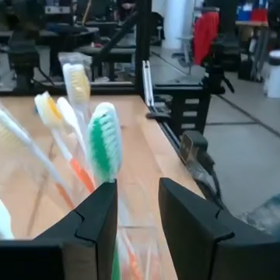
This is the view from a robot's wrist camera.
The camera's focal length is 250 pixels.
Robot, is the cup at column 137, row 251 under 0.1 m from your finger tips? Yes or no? No
